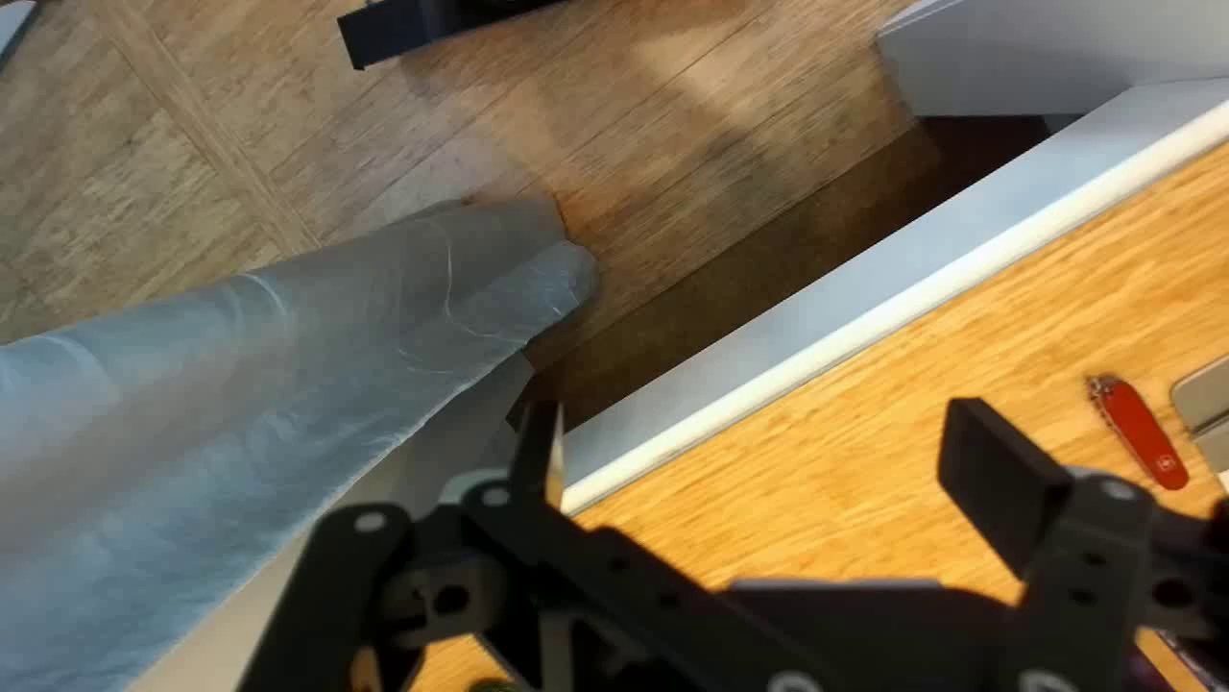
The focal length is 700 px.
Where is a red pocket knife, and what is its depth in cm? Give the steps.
Pixel: (1142, 432)
Edges: (1097, 375), (1183, 487)
Size in the image = √((1183 − 1097)² + (487 − 375)²) = 141 px
True size ≈ 9.3 cm
Distance = focal length × true size / size in the image = 700 × 9.3 / 141 = 46.2 cm
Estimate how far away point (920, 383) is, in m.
0.463
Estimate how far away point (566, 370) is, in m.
1.256
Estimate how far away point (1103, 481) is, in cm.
11.9
